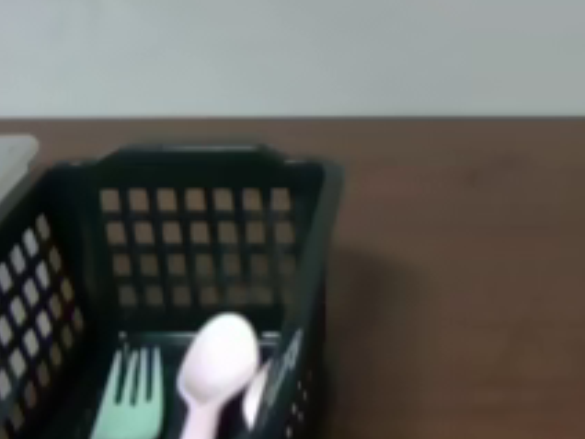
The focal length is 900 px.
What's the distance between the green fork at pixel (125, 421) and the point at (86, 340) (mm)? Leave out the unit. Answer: 56
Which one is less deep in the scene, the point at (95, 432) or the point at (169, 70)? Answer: point at (95, 432)
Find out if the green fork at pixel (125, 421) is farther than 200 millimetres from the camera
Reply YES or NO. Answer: YES.
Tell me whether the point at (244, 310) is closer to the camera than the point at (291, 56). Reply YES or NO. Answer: YES.
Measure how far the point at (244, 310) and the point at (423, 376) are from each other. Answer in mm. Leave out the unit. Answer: 82
